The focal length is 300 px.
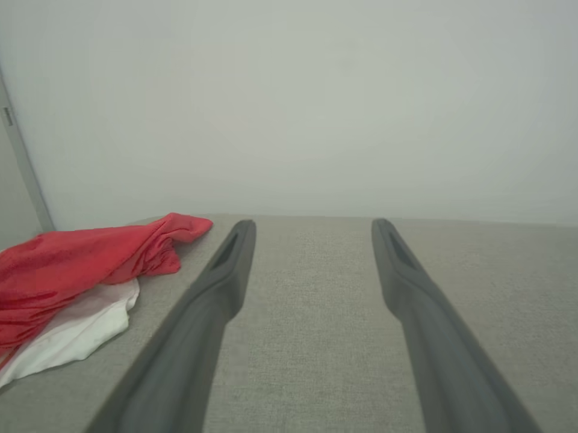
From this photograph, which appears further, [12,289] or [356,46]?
[356,46]

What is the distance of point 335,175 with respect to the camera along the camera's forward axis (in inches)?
25.25

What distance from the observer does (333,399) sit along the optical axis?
0.222m

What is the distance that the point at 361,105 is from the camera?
0.572 m

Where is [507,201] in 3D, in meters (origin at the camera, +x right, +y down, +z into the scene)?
(0.500, -0.033, 0.619)

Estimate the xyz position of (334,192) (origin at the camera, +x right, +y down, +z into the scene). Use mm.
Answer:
(102, -54, 658)

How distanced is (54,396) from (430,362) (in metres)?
0.302

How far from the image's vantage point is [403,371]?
0.770ft

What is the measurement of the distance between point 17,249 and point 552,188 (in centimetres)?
89.6

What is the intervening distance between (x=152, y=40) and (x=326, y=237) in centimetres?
50.3

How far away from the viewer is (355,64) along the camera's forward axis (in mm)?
543

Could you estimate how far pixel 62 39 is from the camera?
0.590m

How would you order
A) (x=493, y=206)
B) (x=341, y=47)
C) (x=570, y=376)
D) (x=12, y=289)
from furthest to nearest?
(x=493, y=206), (x=341, y=47), (x=12, y=289), (x=570, y=376)

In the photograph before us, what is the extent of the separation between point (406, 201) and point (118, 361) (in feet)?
1.911

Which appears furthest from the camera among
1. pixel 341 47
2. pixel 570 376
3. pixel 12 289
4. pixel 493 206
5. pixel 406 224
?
pixel 493 206

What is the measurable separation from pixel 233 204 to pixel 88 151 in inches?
13.26

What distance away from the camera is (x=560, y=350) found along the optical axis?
23.6 cm

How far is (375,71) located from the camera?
0.544 metres

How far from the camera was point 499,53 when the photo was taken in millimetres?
501

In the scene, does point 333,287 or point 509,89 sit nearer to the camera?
point 333,287

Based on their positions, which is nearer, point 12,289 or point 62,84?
point 12,289

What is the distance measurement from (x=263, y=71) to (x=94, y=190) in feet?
1.600

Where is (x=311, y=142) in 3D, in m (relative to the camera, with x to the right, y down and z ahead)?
(0.047, -0.156, 0.617)
